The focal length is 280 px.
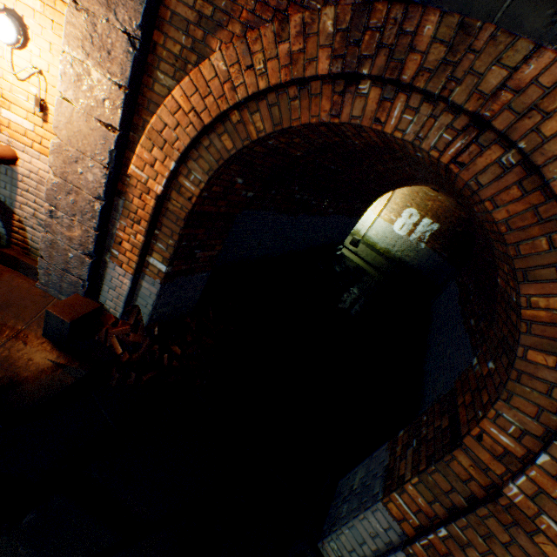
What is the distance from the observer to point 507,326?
211cm

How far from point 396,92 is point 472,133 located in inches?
23.7

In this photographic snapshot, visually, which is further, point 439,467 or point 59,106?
point 59,106

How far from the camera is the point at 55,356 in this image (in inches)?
133

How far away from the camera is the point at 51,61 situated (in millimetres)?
2734

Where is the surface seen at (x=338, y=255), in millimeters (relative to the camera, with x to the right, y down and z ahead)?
(2778, -1059, 12789)

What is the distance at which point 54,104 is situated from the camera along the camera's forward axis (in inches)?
114

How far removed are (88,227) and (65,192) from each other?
0.42m

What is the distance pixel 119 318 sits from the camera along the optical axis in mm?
3729

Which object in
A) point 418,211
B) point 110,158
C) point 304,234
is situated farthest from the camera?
point 418,211

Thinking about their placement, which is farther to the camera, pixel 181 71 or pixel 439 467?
pixel 181 71

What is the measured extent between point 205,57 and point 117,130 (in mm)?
1107

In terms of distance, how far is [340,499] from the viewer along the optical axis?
3254 millimetres

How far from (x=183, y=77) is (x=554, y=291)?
3.33m

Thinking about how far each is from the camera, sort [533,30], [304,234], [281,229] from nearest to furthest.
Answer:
[533,30] < [281,229] < [304,234]

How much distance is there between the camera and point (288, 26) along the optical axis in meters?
2.07

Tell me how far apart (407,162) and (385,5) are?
238 inches

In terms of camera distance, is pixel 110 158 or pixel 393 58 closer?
pixel 393 58

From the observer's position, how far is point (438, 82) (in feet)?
5.87

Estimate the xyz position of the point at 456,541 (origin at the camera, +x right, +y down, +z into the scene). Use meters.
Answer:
(1.27, 1.87, 1.98)

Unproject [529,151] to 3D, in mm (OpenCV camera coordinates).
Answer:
(1457, -735, 1616)

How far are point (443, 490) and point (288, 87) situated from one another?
11.3ft

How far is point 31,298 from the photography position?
364 cm
